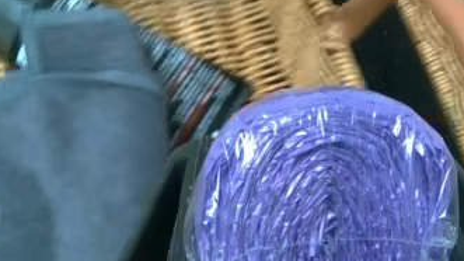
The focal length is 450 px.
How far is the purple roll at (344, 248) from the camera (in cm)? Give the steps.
Real span ≈ 4.8 cm
Endpoints: (187, 248), (453, 248)
Apparent span = 453 - 187 = 266 px
Distance = focal length × real span / apparent span = 450 × 4.8 / 266 = 8.1 cm
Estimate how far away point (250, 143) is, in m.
0.078
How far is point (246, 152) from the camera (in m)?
0.078
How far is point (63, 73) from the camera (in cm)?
18.9
